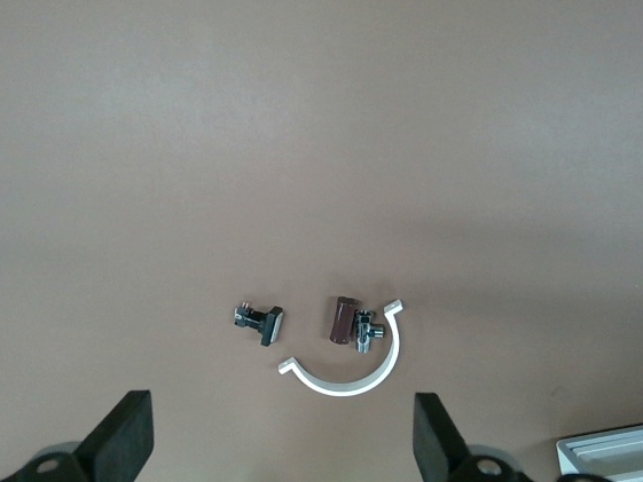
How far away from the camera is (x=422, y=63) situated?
22.12 inches

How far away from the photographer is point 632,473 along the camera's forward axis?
0.570 meters

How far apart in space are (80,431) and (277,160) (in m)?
0.518

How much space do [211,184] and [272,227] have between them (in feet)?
0.326

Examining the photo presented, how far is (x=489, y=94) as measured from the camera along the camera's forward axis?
0.568 m

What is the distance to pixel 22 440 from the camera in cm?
67.5

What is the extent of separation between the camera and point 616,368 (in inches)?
25.13

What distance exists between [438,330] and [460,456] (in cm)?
53.6

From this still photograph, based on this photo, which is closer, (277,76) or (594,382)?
(277,76)

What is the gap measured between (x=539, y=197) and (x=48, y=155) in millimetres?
660

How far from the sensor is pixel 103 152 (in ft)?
1.933

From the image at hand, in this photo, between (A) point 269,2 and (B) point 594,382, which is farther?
(B) point 594,382

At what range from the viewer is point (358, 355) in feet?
2.098

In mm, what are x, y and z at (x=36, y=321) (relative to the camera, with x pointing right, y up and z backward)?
(-420, -118, -637)

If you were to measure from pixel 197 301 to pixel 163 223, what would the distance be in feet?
0.392

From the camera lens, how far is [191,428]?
26.25 inches

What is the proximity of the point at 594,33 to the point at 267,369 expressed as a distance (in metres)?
0.612

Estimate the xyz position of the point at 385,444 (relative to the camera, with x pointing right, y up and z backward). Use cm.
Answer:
(9.7, -30.9, -66.7)

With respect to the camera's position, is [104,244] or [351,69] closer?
[351,69]

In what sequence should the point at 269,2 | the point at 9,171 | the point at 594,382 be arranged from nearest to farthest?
1. the point at 269,2
2. the point at 9,171
3. the point at 594,382

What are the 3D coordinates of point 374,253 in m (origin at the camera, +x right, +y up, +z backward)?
(0.072, -0.018, -0.610)

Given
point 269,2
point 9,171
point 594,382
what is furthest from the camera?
point 594,382

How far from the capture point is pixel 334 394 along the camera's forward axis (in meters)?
0.637
